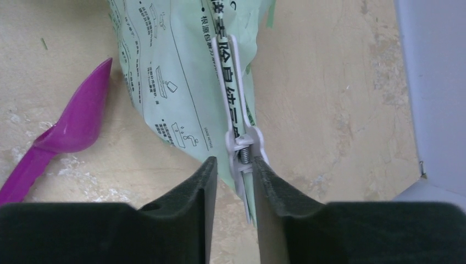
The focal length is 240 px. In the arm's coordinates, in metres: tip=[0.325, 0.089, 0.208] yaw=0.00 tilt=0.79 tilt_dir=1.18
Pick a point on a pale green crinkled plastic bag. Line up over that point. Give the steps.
Pale green crinkled plastic bag: at (164, 27)
Where the gripper would land: (231, 157)
Offset right in the picture: about -0.035 m
Offset up in the picture: about 0.086 m
Picture right, in the arm's axes = (cos(yaw), sin(yaw)) = (cos(0.00), sin(0.00)) = (1.000, 0.000)
Picture up, in the arm's axes = (-sin(yaw), cos(yaw)) = (0.000, 1.000)
Move = offset right * picture right + offset up * picture up = -0.035 * (1.000, 0.000) + 0.086 * (0.000, 1.000) = (-0.035, 0.086) m
Target = tip + move = (0.325, 0.089) + (-0.035, 0.086) = (0.290, 0.175) m
Length of the move = sqrt((-0.035)^2 + 0.086^2) = 0.093 m
Lined up to begin with (within 0.02 m)? 0.093 >= 0.02, so no
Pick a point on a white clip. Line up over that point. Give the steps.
White clip: at (245, 147)
Where the gripper would land: (231, 157)
Offset right in the picture: about 0.007 m
Offset up in the picture: about 0.007 m
Picture right, in the arm's axes = (cos(yaw), sin(yaw)) = (cos(0.00), sin(0.00)) = (1.000, 0.000)
Picture up, in the arm's axes = (-sin(yaw), cos(yaw)) = (0.000, 1.000)
Move = offset right * picture right + offset up * picture up = 0.007 * (1.000, 0.000) + 0.007 * (0.000, 1.000) = (0.007, 0.007) m
Target = tip + move = (0.325, 0.089) + (0.007, 0.007) = (0.332, 0.096) m
Length of the move = sqrt(0.007^2 + 0.007^2) = 0.010 m
Lined up to begin with (within 0.02 m)? 0.010 < 0.02, so yes
